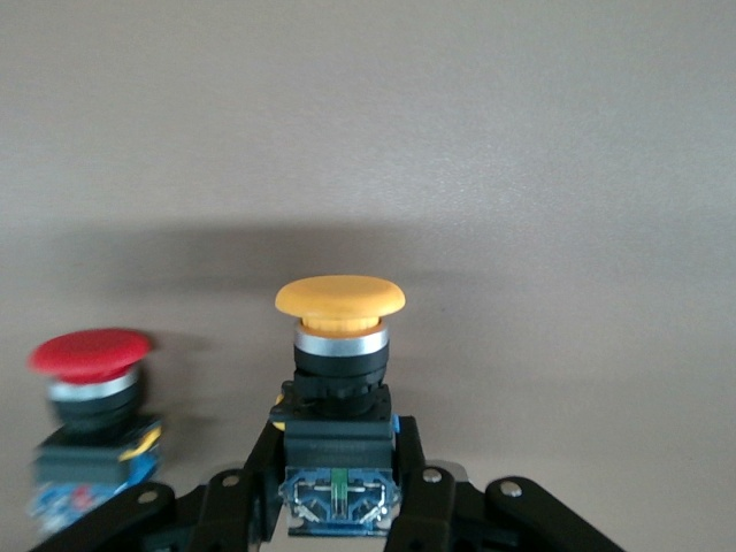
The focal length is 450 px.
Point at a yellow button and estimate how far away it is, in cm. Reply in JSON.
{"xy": [343, 305], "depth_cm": 13.3}
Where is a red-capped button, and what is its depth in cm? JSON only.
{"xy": [85, 357], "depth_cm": 16.7}
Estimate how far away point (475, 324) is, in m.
0.195
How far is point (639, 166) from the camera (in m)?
0.187
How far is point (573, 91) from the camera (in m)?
0.182
